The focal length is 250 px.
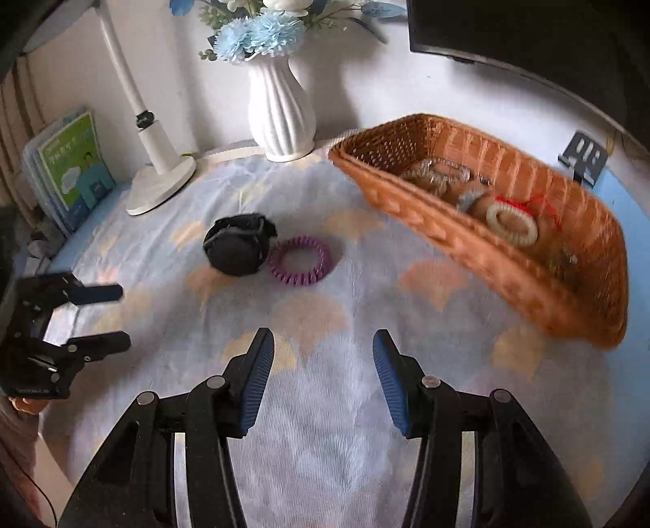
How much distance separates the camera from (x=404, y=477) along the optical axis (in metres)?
0.102

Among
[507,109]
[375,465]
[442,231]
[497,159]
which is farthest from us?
[507,109]

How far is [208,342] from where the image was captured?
17.7 centimetres

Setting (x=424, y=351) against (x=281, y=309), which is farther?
(x=281, y=309)

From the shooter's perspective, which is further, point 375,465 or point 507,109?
point 507,109

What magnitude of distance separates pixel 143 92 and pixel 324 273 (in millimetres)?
532

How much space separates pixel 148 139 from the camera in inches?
12.44

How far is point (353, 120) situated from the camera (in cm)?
35.6

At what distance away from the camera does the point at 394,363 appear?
8.8 cm

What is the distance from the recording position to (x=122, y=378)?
15.8 cm

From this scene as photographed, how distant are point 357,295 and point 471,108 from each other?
36.2 centimetres

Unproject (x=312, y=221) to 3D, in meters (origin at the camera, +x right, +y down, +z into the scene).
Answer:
(-0.011, -0.049, 0.247)

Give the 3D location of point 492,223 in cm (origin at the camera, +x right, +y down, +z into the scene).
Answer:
(14.7, -4.0, 17.8)

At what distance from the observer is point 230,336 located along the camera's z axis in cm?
17.8

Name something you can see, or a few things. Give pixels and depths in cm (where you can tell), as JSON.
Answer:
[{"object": "black watch", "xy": [238, 245], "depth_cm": 19.7}, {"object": "purple spiral bracelet", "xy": [299, 261]}, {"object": "white desk lamp", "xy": [156, 162], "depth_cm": 35.8}, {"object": "black phone stand", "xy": [585, 156]}, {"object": "wicker basket", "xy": [466, 252]}]

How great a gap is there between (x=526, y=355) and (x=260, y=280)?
224 millimetres

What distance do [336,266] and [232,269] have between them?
9.0cm

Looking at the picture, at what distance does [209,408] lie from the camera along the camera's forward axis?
2.41 inches
